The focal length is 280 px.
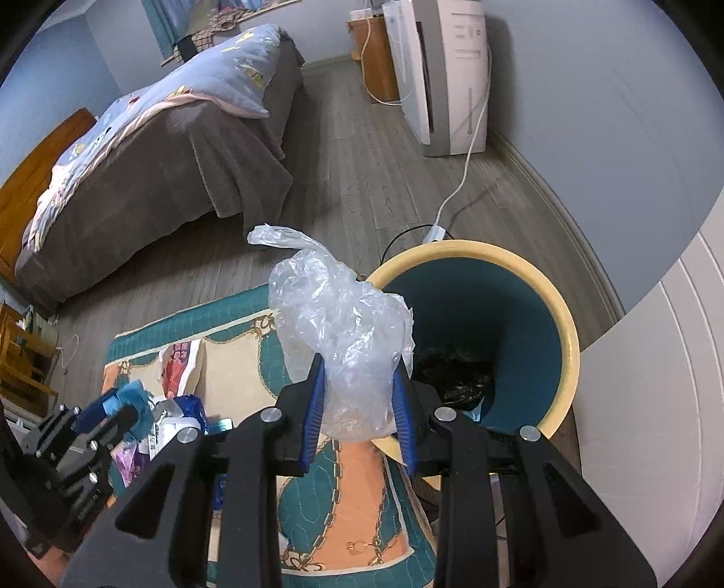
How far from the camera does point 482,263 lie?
312 mm

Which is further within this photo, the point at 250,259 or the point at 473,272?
the point at 250,259

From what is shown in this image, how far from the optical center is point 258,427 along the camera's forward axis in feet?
0.229

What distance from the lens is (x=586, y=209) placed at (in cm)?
45.5

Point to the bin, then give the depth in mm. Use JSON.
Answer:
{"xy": [538, 294], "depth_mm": 274}

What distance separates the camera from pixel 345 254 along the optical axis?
2.277 ft

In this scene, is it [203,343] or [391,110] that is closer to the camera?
[203,343]

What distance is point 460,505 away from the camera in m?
0.044

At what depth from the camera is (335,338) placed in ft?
0.373

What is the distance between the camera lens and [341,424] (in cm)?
11.4

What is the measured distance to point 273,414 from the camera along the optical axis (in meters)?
0.076

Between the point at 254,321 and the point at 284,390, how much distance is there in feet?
0.918

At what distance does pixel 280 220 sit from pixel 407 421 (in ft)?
2.730

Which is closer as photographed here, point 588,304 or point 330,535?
point 330,535

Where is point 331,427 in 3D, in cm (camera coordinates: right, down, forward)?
(-1.2, 5.9, 11.5)

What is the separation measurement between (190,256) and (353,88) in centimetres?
144.3

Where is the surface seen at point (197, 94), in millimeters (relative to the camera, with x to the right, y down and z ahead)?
(-388, -489, 454)

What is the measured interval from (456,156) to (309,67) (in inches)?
96.19

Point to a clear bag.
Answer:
(343,334)
